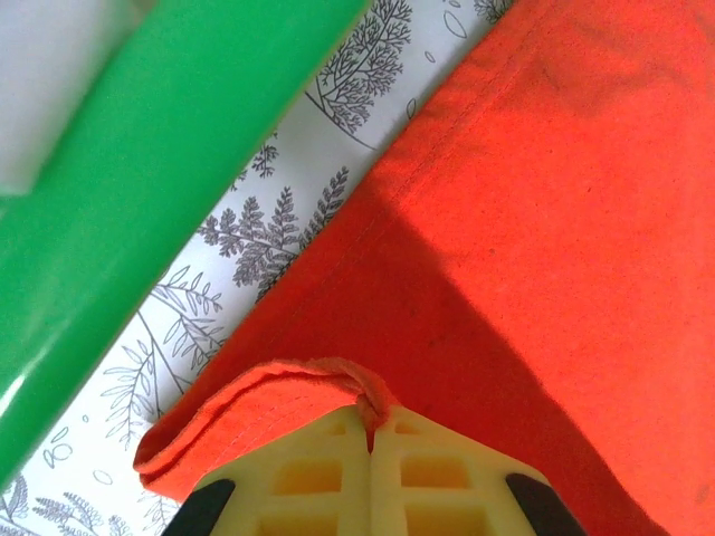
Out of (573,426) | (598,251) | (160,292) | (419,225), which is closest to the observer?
(160,292)

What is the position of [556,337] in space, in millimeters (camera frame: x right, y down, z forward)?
(89, 32, 198)

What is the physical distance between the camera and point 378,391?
8.9cm

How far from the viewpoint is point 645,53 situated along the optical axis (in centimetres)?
17.8

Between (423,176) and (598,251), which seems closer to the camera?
(423,176)

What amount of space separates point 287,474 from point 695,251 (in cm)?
23.3

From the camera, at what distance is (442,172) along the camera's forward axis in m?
0.160

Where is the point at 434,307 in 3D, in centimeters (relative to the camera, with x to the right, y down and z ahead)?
(2.9, 1.6, 17.4)

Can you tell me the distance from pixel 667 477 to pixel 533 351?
146 mm

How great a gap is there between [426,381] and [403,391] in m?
0.011

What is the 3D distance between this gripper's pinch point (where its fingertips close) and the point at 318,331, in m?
0.070

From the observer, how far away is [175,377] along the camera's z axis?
151 mm

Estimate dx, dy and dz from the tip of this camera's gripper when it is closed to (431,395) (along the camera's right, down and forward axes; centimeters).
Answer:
(2.8, 2.0, 9.2)

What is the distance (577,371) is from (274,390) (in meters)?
0.146

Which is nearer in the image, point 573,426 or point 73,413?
point 73,413

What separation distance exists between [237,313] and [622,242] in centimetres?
17.1

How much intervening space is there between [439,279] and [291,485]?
11.2 centimetres

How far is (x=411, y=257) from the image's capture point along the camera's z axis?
16.5cm

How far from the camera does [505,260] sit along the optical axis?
0.179 m

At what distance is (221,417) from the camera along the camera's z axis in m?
0.147

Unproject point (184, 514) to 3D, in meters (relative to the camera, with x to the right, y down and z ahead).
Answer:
(-0.023, 0.032, 0.056)

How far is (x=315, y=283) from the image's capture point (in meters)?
0.155

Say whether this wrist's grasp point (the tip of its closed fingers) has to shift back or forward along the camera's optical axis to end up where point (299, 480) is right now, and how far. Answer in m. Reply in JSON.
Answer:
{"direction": "back", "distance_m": 0.021}

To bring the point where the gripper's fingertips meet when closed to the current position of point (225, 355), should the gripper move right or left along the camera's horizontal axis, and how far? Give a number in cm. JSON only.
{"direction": "left", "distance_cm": 4.9}

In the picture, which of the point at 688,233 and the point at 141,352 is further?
the point at 688,233

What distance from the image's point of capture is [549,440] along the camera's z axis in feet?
0.708

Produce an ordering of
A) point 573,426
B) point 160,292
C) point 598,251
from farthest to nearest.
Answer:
1. point 573,426
2. point 598,251
3. point 160,292
